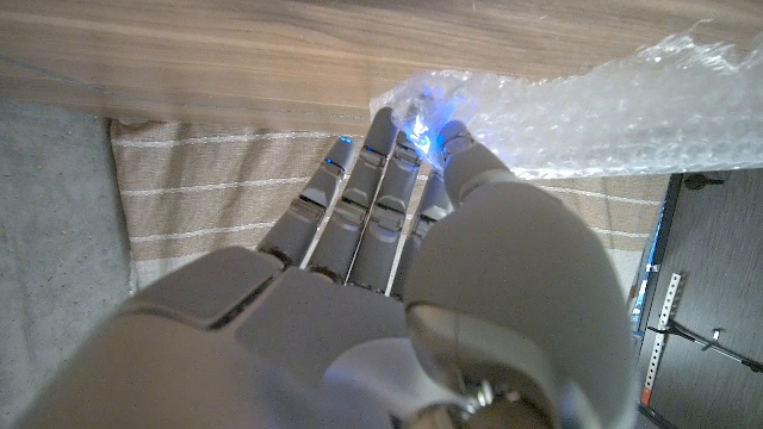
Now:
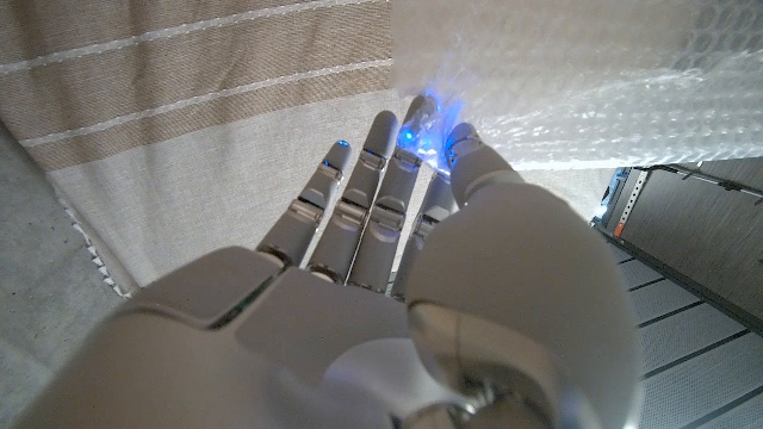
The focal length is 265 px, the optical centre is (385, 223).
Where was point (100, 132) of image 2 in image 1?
[186, 238]
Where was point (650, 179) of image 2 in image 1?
[668, 343]
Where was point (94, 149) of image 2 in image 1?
[176, 249]
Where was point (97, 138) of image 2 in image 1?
[181, 242]
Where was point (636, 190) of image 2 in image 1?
[655, 352]
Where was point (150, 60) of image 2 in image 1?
[241, 197]
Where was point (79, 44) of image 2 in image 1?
[200, 183]
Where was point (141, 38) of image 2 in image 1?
[240, 184]
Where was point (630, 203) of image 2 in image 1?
[652, 366]
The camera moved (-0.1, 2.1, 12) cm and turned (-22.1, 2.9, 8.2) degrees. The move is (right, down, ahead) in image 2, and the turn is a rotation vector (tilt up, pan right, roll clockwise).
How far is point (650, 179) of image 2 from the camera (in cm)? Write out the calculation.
Same point in image 1: (668, 343)
Lens distortion: small, but non-square pixels can throw off triangulation
Depth by eye ≈ 172.9 cm
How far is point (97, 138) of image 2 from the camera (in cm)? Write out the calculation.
Same point in image 1: (181, 242)
Lens distortion: small
Corrected for the turn = (181, 242) rotated by (22.1, -2.9, -8.2) degrees = (150, 169)
Disparity in x = 150 − 97 = 53 px
Pixels from centre = 150 − 385 = -235 px
Depth = (focal length × move right − pixels from centre × move ahead) / disparity = (265 × (-0.1) − (-235) × 12) / 53 = (-26.5 − (-2820)) / 53 = 2793.5 / 53 = 52.7 cm
